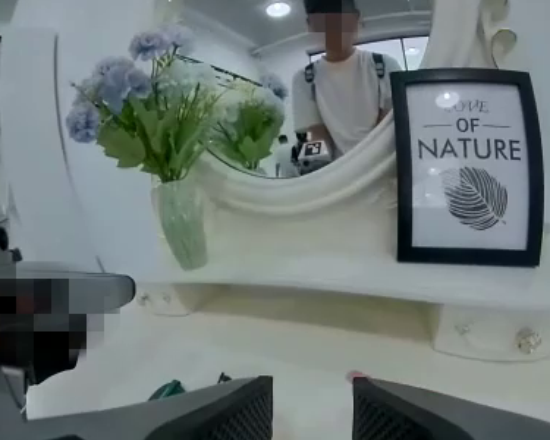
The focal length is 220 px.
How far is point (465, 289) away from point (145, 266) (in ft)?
1.643

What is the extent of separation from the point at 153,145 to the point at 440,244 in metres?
0.343

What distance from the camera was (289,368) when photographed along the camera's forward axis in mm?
207

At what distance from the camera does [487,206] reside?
0.520 ft

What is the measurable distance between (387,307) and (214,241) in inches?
12.74

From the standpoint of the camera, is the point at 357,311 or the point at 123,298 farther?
the point at 357,311

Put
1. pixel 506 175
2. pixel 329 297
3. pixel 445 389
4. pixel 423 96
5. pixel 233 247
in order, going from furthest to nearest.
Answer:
pixel 233 247 > pixel 329 297 > pixel 423 96 > pixel 506 175 > pixel 445 389

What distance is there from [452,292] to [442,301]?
0.012 m

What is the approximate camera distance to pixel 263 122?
17.78 inches

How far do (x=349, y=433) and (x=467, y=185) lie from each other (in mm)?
254

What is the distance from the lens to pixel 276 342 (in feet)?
0.834

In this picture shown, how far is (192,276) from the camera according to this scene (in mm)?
303

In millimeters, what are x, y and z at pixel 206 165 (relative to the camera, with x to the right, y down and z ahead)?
(-114, -92, 377)

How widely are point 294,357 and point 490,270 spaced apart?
0.763ft

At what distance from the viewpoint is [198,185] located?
1.301 ft

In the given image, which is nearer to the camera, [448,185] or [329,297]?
[448,185]

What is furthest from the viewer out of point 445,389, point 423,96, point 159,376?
point 159,376

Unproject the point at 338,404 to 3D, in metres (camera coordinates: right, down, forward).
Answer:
(0.051, 0.164, 0.150)

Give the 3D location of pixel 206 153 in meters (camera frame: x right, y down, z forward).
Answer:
(-0.121, -0.117, 0.396)

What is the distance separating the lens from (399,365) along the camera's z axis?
169mm

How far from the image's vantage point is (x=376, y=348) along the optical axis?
0.202 metres

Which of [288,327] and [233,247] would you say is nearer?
[288,327]

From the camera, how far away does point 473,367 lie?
131 mm
